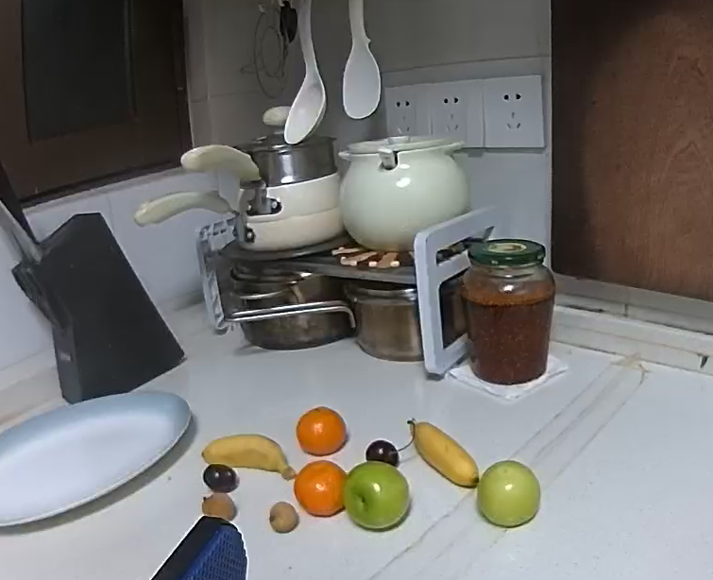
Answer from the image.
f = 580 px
<question>how far away is the spot at x=613, y=110 from the camera in this shot
1. 36 centimetres
2. 56 centimetres</question>
<answer>2. 56 centimetres</answer>
<question>how far away is the spot at x=517, y=166 from the camera in this shot
1. 41 centimetres
2. 70 centimetres</question>
<answer>2. 70 centimetres</answer>
<question>how far away is the spot at x=384, y=410 from the camera in this shot
1. 30 centimetres
2. 60 centimetres</question>
<answer>2. 60 centimetres</answer>
<question>how far away is the spot at x=686, y=286 from the camera in this shot
1. 55 centimetres
2. 109 centimetres
3. 432 centimetres
4. 217 centimetres</question>
<answer>1. 55 centimetres</answer>
<question>how far away is the spot at x=673, y=246 from the camera in this shot
1. 55 centimetres
2. 34 centimetres
3. 13 centimetres
4. 21 centimetres</question>
<answer>1. 55 centimetres</answer>
<question>how far away is the spot at x=9, y=481 from the camera in this shot
1. 96 centimetres
2. 54 centimetres
3. 171 centimetres</question>
<answer>2. 54 centimetres</answer>
<question>How far is the spot at x=175, y=239 from me, looking through this camera?
1. 44 centimetres
2. 22 centimetres
3. 11 centimetres
4. 88 centimetres</question>
<answer>4. 88 centimetres</answer>
<question>How far would I have to move to get from the spot at x=517, y=166 to the spot at x=175, y=239 in a straight line?
1. 35 centimetres
2. 52 centimetres</question>
<answer>2. 52 centimetres</answer>
